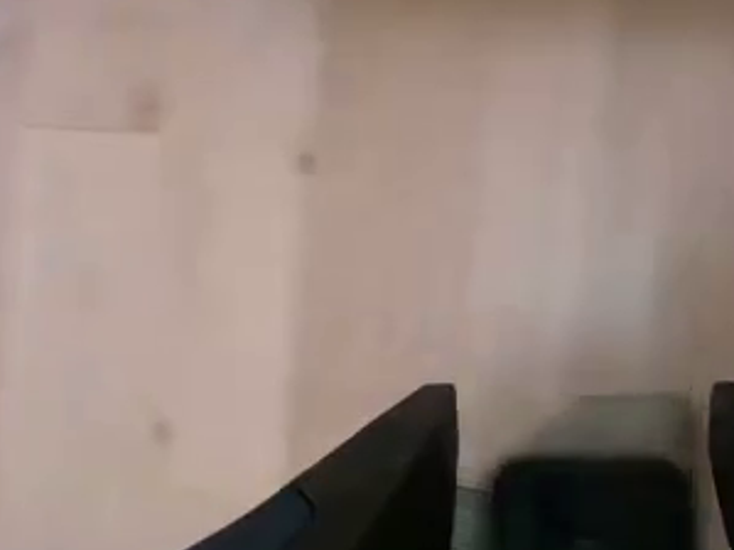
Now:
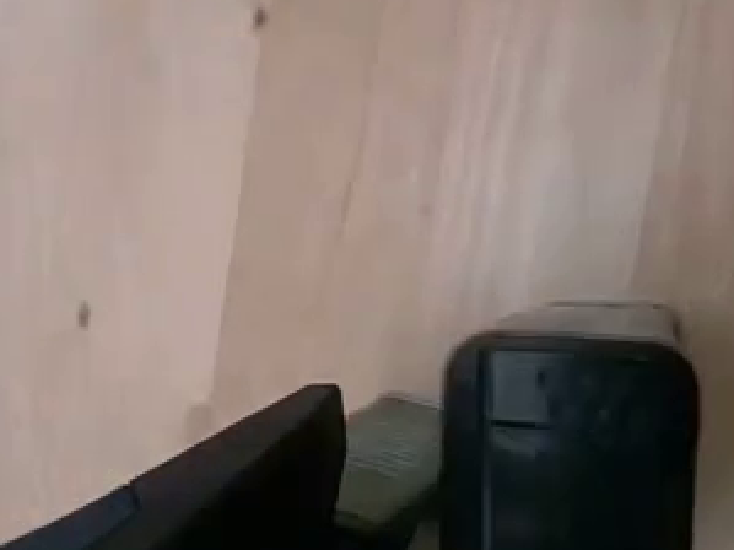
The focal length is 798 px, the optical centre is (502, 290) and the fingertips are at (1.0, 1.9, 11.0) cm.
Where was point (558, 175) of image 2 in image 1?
[576, 282]
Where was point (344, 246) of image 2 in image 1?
[388, 361]
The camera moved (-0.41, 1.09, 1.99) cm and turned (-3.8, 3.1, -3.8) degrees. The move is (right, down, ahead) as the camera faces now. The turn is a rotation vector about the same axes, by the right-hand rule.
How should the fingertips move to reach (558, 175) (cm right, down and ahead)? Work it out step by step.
In image 1: (576, 282)
Lens distortion: small
Without the rotation = (576, 282) rotated by (3.8, -3.1, 3.8) degrees = (535, 233)
Parallax in y = 233 − 175 = 58 px
Pixels from centre = 233 − 290 = -57 px
Depth = (focal length × move down − pixels from centre × move ahead) ÷ parallax = (798 × 1.09 − (-57) × 1.99) ÷ 58 = (869.82 − (-113.43)) ÷ 58 = 983.25 ÷ 58 = 17.0 cm
Right of the camera = (x − centre x) × depth ÷ focal length = (558 − 502) × 17.0 ÷ 798 = 1.2 cm
Down from the camera = (y − centre y) × depth ÷ focal length = (175 − 290) × 17.0 ÷ 798 = -2.4 cm
From the fingertips = (right, down, depth) − fingertips = (1.2, -2.4, 17.0) − (1.0, 1.9, 11.0) = (0.2, -4.3, 6.0) cm
If I closed now, would that point be between the fingertips? no
